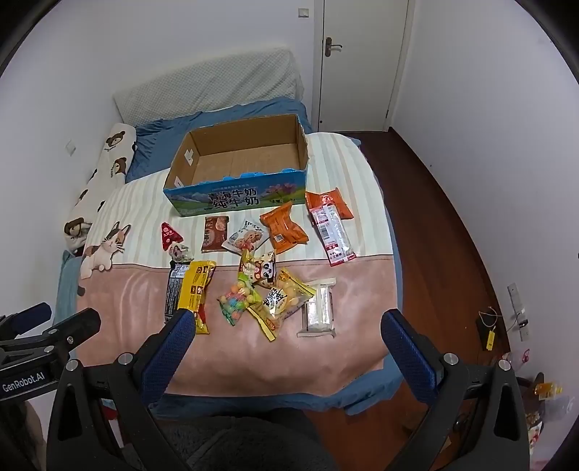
Question: Pixel (242, 227) and pixel (460, 293): distance, in centimetres?
Answer: 144.4

Question: Looking at this photo, is pixel (216, 270) or pixel (409, 186) farther from where the picture was taken?
Answer: pixel (409, 186)

Question: Estimate how far from the lens pixel (277, 54) is. [centimetres]
Answer: 119.4

Question: I'd like the distance from the camera to pixel (460, 293). [centimetres]
Answer: 112.9

Question: In three-dimensional space, how far apart are pixel (379, 109) and pixel (277, 54), in centimetres?
Answer: 117.0

Question: How far away does pixel (242, 227) sit from the point where this was shot, in centimetres?
Answer: 50.5

Question: Find the distance between pixel (216, 270) and pixel (268, 369). [centimetres]
Answer: 23.9

Question: distance camera pixel (379, 109)
[centimetres]
Answer: 182.6

